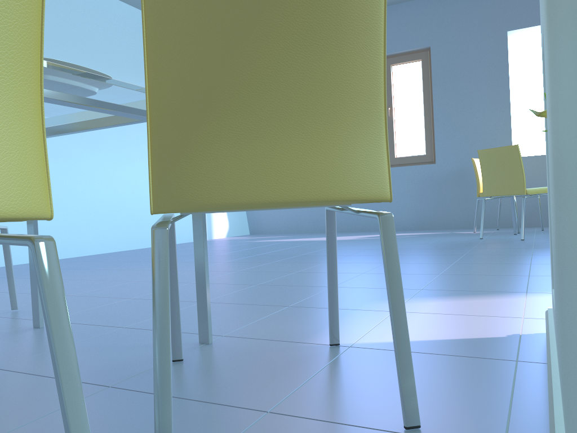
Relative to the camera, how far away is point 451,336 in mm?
1198

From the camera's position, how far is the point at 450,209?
5339mm

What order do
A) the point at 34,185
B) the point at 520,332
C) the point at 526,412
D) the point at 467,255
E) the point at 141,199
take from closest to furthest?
the point at 34,185 → the point at 526,412 → the point at 520,332 → the point at 467,255 → the point at 141,199

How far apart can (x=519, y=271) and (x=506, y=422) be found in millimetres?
1591

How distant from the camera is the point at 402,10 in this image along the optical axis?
548 centimetres

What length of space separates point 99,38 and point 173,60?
458 centimetres

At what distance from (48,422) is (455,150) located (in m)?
5.07

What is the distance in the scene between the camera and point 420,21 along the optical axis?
5402 millimetres

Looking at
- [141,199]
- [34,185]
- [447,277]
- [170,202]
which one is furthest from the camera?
[141,199]

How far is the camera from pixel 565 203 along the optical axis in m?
0.33

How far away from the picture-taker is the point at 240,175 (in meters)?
0.71

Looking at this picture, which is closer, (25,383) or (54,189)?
(25,383)

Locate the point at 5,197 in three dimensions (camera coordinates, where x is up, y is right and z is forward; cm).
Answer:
(2, -26, 46)

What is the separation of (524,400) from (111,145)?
14.5 ft

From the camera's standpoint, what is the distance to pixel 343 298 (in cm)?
175

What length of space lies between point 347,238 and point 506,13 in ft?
9.14

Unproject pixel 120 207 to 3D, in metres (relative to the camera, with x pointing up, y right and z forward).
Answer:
(0.09, -1.56, 4.66)

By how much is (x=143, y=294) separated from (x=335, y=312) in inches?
46.0

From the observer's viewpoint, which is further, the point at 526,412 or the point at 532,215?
the point at 532,215

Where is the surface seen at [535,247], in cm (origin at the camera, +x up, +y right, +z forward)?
(-19, 153, 309)

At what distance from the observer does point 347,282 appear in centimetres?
212

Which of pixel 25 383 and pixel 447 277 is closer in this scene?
pixel 25 383

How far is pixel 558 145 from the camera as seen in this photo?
1.35ft
